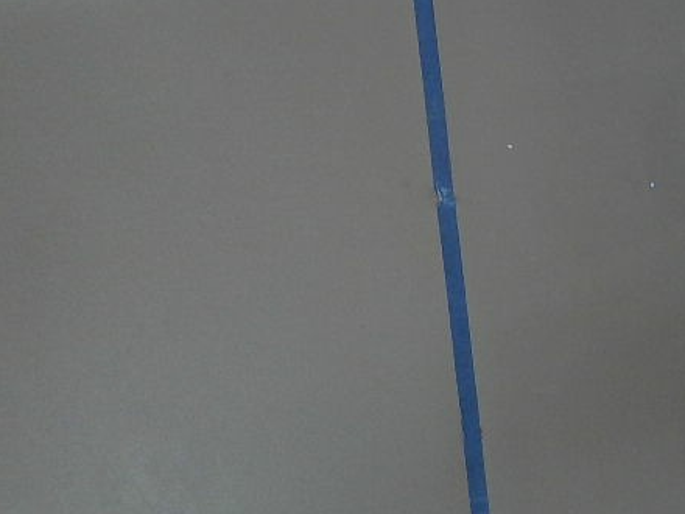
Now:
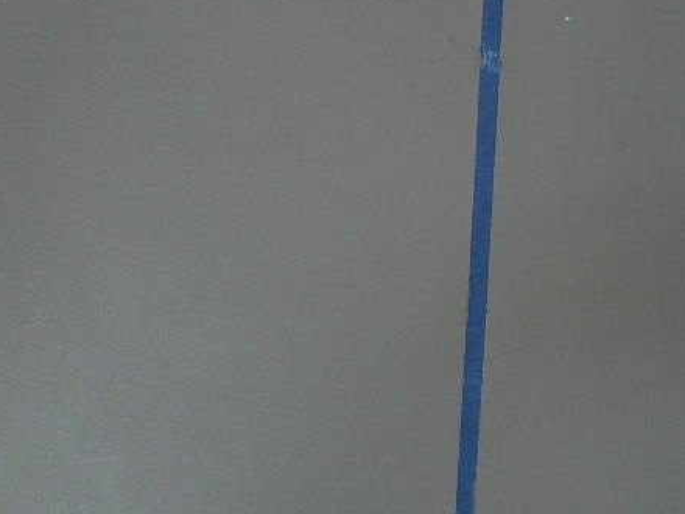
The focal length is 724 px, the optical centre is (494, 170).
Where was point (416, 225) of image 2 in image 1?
[401, 360]
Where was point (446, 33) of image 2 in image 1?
[399, 179]
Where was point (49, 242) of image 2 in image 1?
[62, 432]
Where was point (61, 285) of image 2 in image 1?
[80, 471]
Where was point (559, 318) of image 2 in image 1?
[551, 426]
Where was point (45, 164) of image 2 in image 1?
[49, 361]
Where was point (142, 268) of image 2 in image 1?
[152, 443]
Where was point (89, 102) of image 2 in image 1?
[81, 297]
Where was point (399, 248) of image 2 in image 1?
[388, 385]
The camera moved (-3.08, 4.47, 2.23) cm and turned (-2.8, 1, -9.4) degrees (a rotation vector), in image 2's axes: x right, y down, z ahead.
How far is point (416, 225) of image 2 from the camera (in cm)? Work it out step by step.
Same point in image 1: (401, 360)
Lens distortion: small
Without the rotation = (401, 360) rotated by (2.8, -1, 9.4) degrees = (363, 305)
Shift in y = 305 - 225 = 80 px
Pixels from centre = 305 - 170 = 135 px
Depth = (focal length * move down - pixels from centre * move ahead) / shift = (724 * 4.47 - 135 * 2.23) / 80 = (3236.28 - 301.05) / 80 = 2935.23 / 80 = 36.7 cm
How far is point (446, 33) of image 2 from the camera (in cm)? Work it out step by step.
Same point in image 1: (399, 179)
Lens distortion: small
Without the rotation = (399, 179) rotated by (2.8, -1, 9.4) degrees = (389, 127)
Shift in y = 127 - 33 = 94 px
Pixels from centre = 127 - 170 = -43 px
Depth = (focal length * move down - pixels from centre * move ahead) / shift = (724 * 4.47 - (-43) * 2.23) / 94 = (3236.28 - (-95.89)) / 94 = 3332.17 / 94 = 35.4 cm
